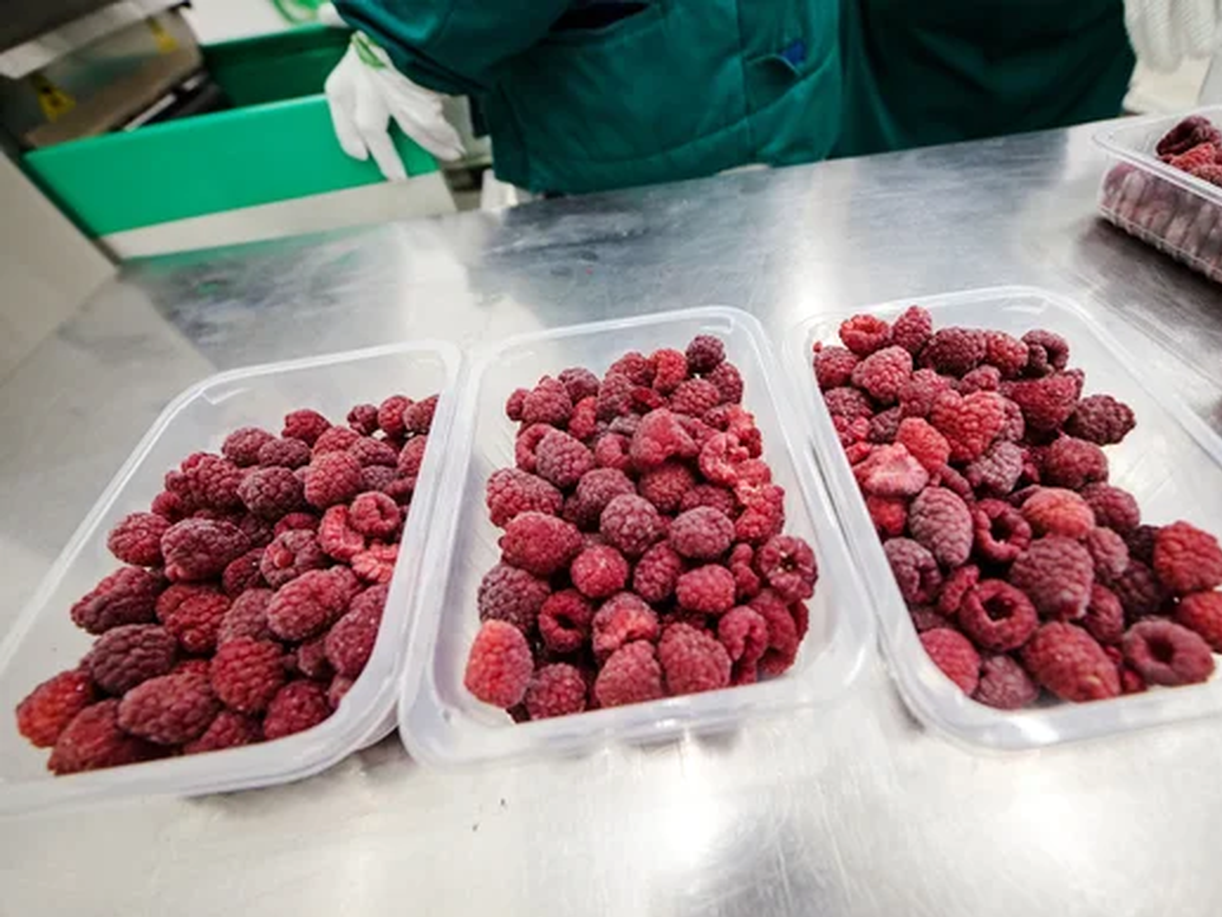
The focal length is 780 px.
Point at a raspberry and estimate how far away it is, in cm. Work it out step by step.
Pixel: (98, 743)
Edges: (55, 748), (154, 745)
Size in the image = √((154 - 55)² + (748 - 745)²) = 99 px
Real size ≈ 2.5 cm
Distance = focal length × real size / size in the image = 780 × 2.5 / 99 = 19.7 cm
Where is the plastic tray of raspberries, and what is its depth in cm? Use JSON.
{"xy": [1067, 530], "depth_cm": 21.7}
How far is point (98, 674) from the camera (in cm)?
20.5
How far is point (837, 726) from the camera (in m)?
0.215
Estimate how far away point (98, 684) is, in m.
0.207
